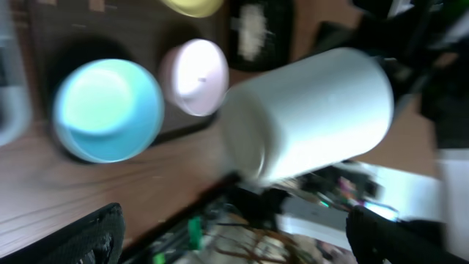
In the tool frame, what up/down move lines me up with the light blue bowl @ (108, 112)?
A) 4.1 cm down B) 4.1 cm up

A

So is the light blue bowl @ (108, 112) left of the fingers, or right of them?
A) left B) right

A

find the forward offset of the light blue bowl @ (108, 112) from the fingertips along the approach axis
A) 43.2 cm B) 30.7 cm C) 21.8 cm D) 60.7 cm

C

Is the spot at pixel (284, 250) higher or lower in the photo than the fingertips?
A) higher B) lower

B

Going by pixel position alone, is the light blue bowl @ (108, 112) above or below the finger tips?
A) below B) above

B

